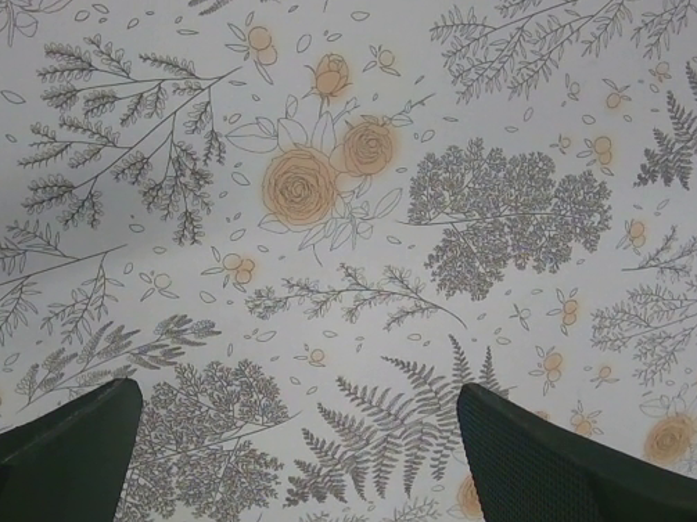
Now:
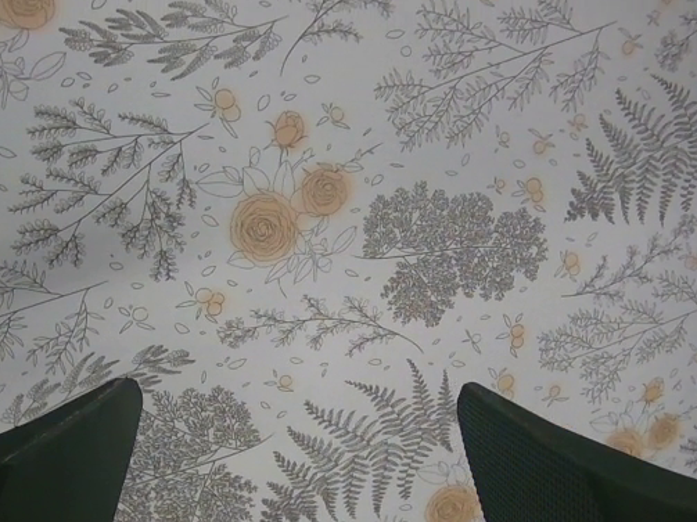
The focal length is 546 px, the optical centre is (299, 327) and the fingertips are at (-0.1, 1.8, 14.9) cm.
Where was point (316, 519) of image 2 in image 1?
[344, 498]
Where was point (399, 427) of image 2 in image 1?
[436, 406]
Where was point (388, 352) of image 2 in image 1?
[429, 327]
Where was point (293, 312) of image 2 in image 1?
[328, 281]
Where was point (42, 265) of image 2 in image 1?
[56, 225]
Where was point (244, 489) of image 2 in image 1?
[270, 466]
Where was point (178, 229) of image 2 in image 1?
[204, 187]
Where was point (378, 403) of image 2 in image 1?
[415, 381]
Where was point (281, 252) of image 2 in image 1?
[318, 216]
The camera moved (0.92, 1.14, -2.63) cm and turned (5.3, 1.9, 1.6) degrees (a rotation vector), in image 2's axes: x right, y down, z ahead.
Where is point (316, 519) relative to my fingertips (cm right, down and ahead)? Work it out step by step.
Same point in image 1: (344, 498)
Lens distortion: small
Corrected for the turn = (344, 498) rotated by (-5.3, -1.9, -1.6) degrees = (333, 554)
Disparity in y = 554 - 519 = 35 px
Pixels from centre = 554 - 327 = 227 px
Depth = (focal length · move down - pixels from centre · move ahead) / disparity = (546 · 1.14 - 227 · (-2.63)) / 35 = (622.44 - (-597.01)) / 35 = 1219.45 / 35 = 34.8 cm
Right of the camera = (x - centre x) · depth / focal length = (316 - 299) · 34.8 / 546 = 1.1 cm
Down from the camera = (y - centre y) · depth / focal length = (519 - 327) · 34.8 / 546 = 12.2 cm
Offset = (right, down, depth) - fingertips = (1.1, 12.2, 34.8) - (-0.1, 1.8, 14.9) = (1.2, 10.4, 19.9) cm
Is that point where the fingertips would close? no
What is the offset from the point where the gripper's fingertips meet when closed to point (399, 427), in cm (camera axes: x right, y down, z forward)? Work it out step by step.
Same point in image 1: (436, 406)
Lens distortion: small
Corrected for the turn = (436, 406) rotated by (-5.3, -1.9, -1.6) degrees = (422, 454)
Disparity in y = 454 - 427 = 27 px
Pixels from centre = 454 - 327 = 127 px
Depth = (focal length · move down - pixels from centre · move ahead) / disparity = (546 · 1.14 - 127 · (-2.63)) / 27 = (622.44 - (-334.01)) / 27 = 956.45 / 27 = 35.4 cm
Right of the camera = (x - centre x) · depth / focal length = (399 - 299) · 35.4 / 546 = 6.5 cm
Down from the camera = (y - centre y) · depth / focal length = (427 - 327) · 35.4 / 546 = 6.5 cm
Offset = (right, down, depth) - fingertips = (6.5, 6.5, 35.4) - (-0.1, 1.8, 14.9) = (6.6, 4.7, 20.5) cm
Is that point where the fingertips would close? no
